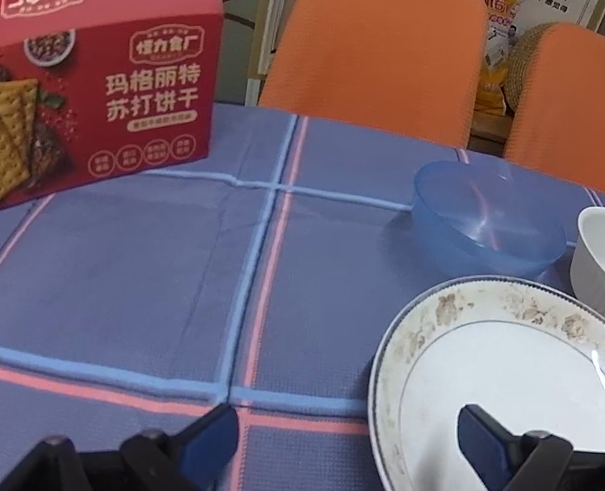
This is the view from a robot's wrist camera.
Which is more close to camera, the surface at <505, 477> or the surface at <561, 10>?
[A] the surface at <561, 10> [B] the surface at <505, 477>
B

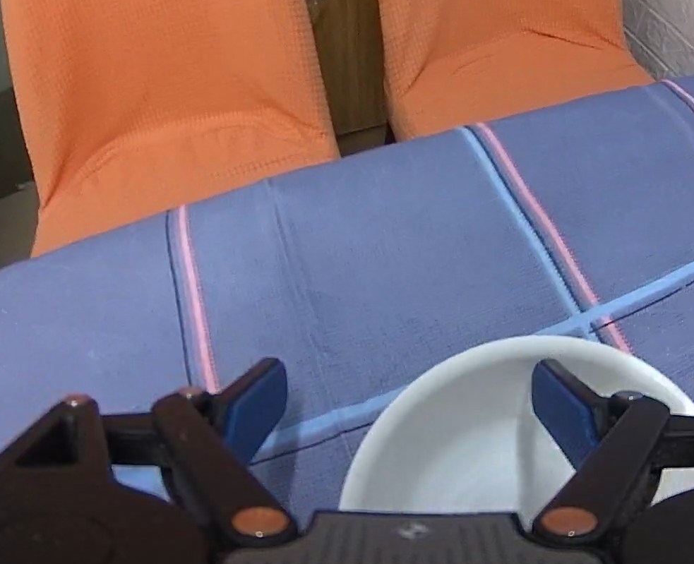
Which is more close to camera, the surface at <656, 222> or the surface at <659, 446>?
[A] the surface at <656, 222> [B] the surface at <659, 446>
B

